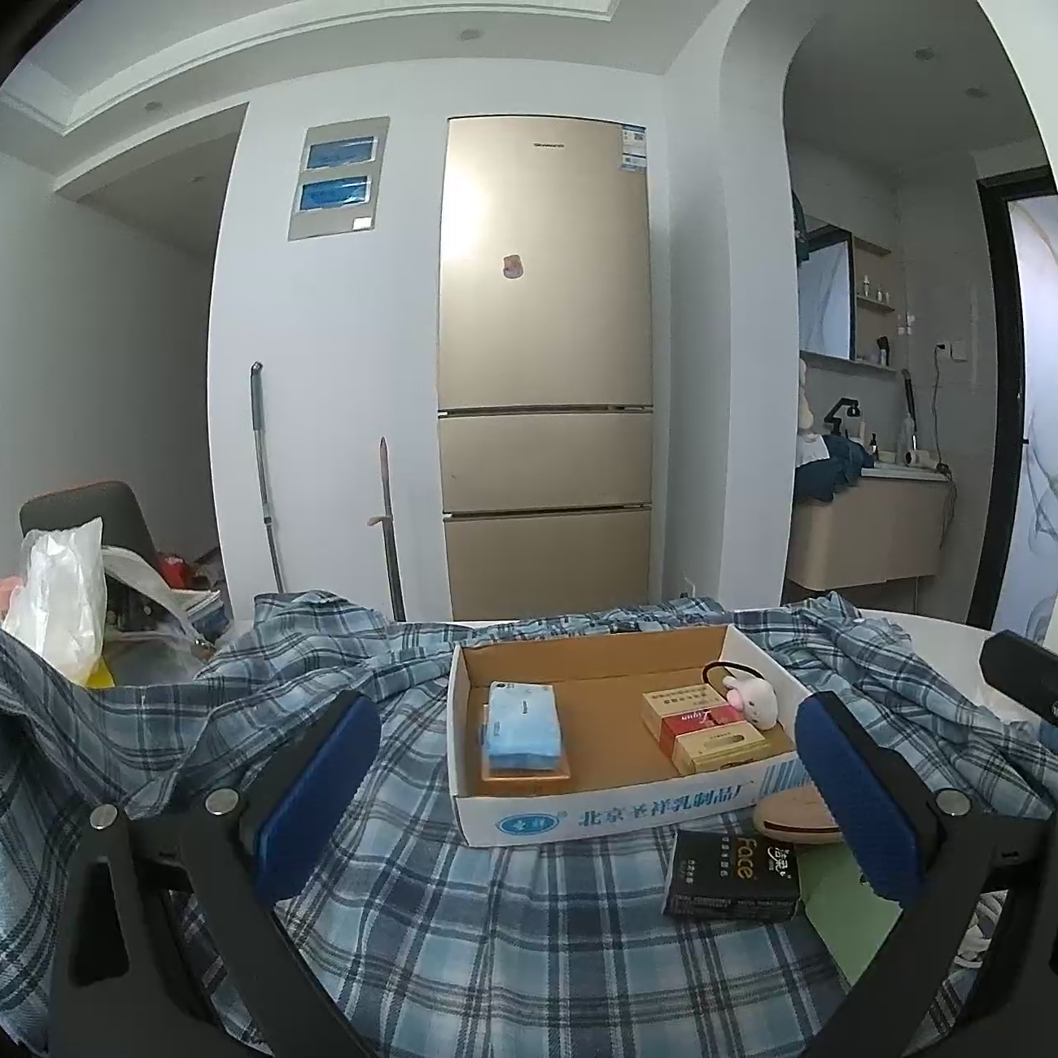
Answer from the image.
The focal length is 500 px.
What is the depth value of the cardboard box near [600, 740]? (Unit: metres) 0.336 metres.
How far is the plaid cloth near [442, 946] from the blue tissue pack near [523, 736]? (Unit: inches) 5.0 inches.
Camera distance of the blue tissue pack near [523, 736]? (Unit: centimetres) 26.4 centimetres.
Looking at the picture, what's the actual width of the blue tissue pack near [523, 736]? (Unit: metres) 0.043 metres.
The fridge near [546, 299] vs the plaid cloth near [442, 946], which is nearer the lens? The plaid cloth.
